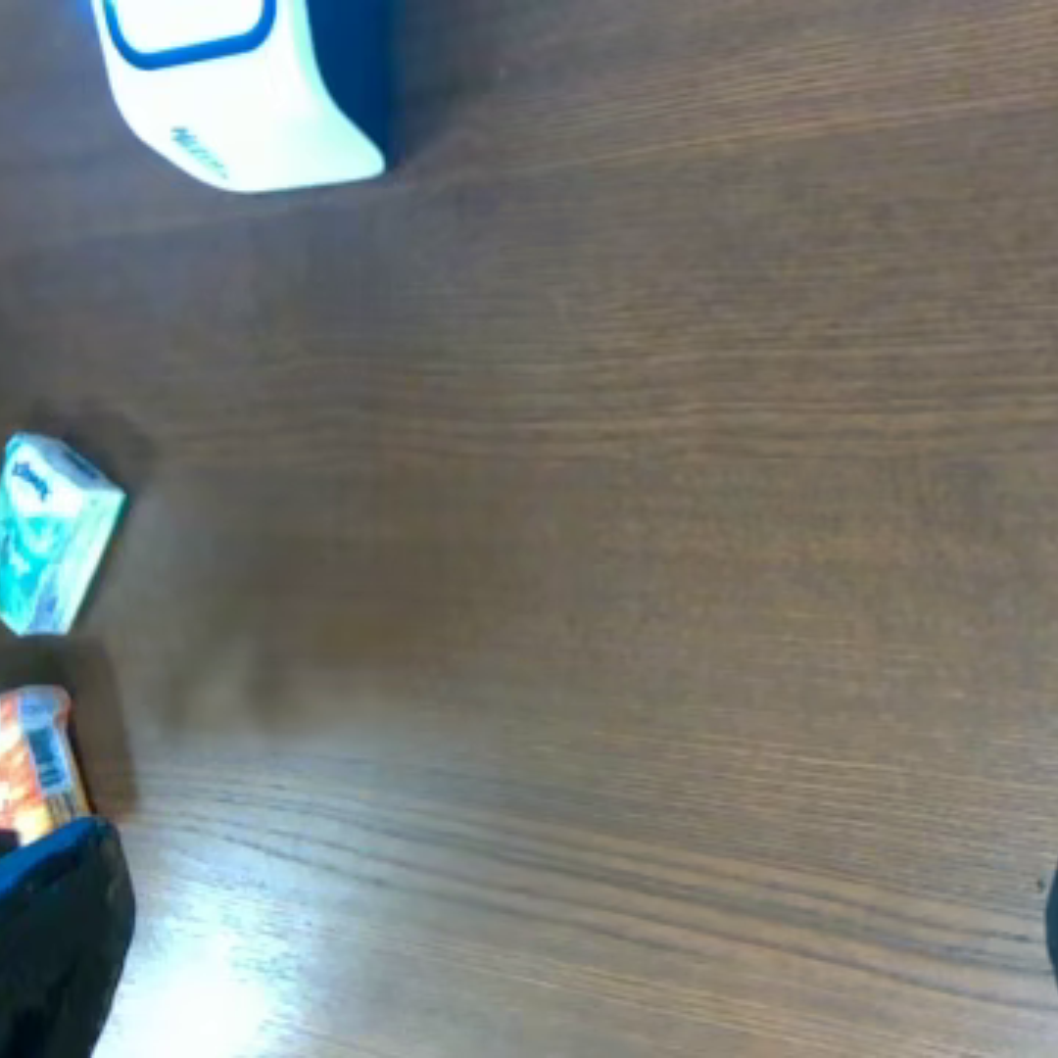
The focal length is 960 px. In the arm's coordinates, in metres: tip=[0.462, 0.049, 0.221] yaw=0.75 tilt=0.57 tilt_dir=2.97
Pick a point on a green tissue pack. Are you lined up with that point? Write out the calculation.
Green tissue pack: at (27, 568)
Spot straight below the gripper: (846, 647)
Offset right in the image ≈ -0.338 m
Offset up in the image ≈ 0.020 m
Image right, in the arm's axes = (cos(yaw), sin(yaw)) = (cos(0.75), sin(0.75)) = (0.732, 0.682)
Image up, in the arm's axes = (-sin(yaw), cos(yaw)) = (-0.682, 0.732)
Move = offset right × image right + offset up × image up = -0.338 × (0.732, 0.682) + 0.020 × (-0.682, 0.732) = (-0.261, -0.216) m
New position = tip + move = (0.462, 0.049) + (-0.261, -0.216) = (0.201, -0.167) m
Distance to move = √((-0.261)² + (-0.216)²) = 0.339 m
Lined up (within 0.02 m)? 0.339 ≥ 0.02, so no
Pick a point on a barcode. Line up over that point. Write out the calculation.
Barcode: at (42, 736)
Spot straight below the gripper: (846, 647)
Offset right in the image ≈ -0.341 m
Offset up in the image ≈ -0.054 m
Image right, in the arm's axes = (cos(yaw), sin(yaw)) = (cos(0.75), sin(0.75)) = (0.732, 0.682)
Image up, in the arm's axes = (-sin(yaw), cos(yaw)) = (-0.682, 0.732)
Move = offset right × image right + offset up × image up = -0.341 × (0.732, 0.682) + (-0.054) × (-0.682, 0.732) = (-0.213, -0.272) m
New position = tip + move = (0.462, 0.049) + (-0.213, -0.272) = (0.249, -0.223) m
Distance to move = √((-0.213)² + (-0.272)²) = 0.345 m
Lined up before moving (within 0.02 m)? 0.345 ≥ 0.02, so no
